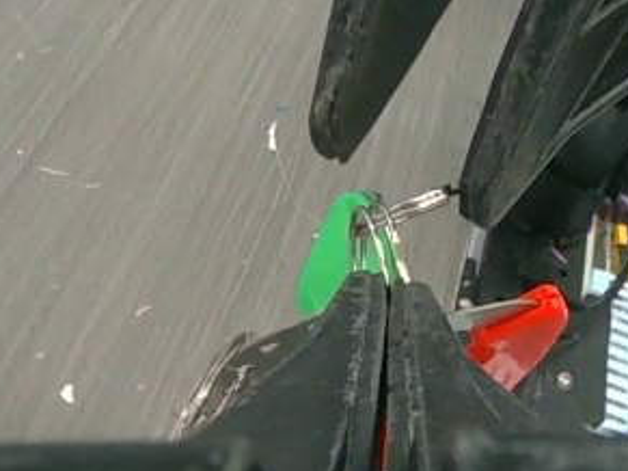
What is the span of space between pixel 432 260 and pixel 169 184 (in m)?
0.18

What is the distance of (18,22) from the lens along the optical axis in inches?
26.34

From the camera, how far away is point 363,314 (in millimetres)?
121

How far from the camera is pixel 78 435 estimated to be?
495 millimetres

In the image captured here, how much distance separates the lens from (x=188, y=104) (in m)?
0.66

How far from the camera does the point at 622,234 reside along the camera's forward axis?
26.34 inches

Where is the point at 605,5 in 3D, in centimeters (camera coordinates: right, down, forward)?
(4.8, -3.8, 14.8)

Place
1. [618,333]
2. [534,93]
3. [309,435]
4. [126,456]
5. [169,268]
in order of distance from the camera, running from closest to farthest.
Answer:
[126,456] < [309,435] < [534,93] < [169,268] < [618,333]

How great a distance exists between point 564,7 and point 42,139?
0.51 meters

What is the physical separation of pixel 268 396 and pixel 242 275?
485 mm

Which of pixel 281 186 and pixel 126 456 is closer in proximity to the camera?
pixel 126 456

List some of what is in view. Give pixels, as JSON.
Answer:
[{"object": "green key", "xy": [344, 256]}]

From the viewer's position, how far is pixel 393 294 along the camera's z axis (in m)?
0.13

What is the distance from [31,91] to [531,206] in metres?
0.34

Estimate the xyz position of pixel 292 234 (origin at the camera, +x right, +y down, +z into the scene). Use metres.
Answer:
(-0.012, -0.001, 0.605)

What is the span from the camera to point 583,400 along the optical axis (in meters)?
0.57

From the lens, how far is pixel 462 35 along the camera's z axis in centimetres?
77.9

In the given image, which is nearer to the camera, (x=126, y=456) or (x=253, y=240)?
(x=126, y=456)
